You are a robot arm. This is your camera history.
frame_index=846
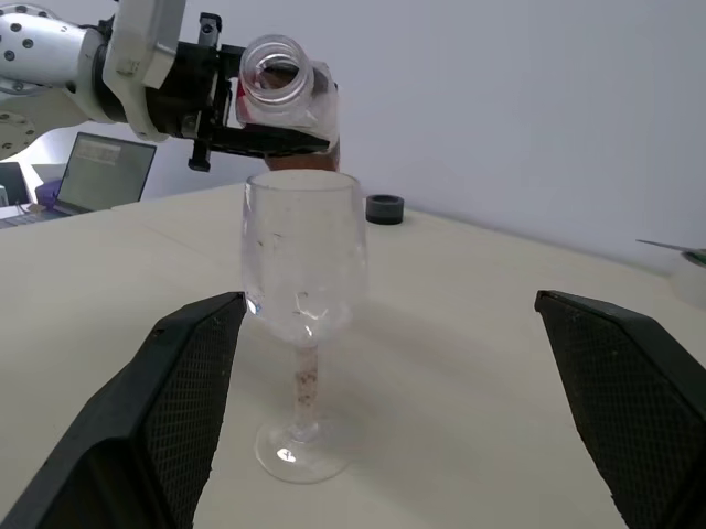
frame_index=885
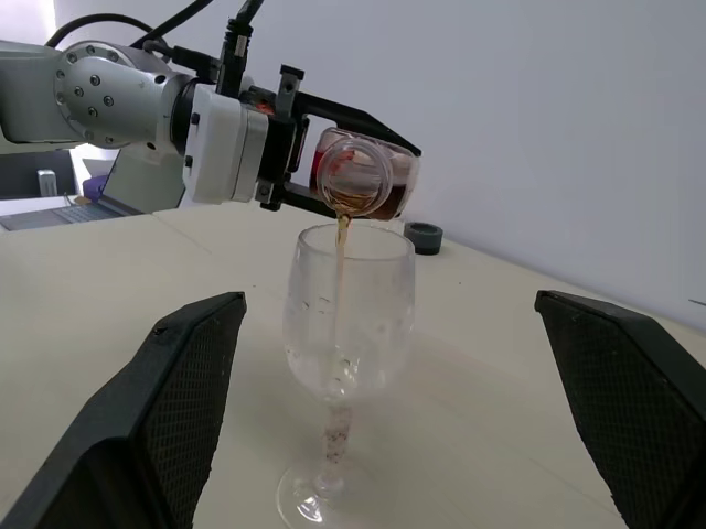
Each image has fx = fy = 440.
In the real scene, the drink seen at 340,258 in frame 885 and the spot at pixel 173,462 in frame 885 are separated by 134mm, point to point.
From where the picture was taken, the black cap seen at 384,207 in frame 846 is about 690mm away.
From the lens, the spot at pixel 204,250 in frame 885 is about 620mm away.
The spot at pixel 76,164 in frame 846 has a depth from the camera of 1077mm.
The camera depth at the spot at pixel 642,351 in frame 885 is 68mm.
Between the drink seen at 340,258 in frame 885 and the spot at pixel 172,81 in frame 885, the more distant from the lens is the spot at pixel 172,81 in frame 885.
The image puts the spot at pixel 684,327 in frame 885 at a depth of 570mm.
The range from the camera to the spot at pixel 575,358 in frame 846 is 87mm.
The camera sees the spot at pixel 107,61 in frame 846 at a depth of 209mm.
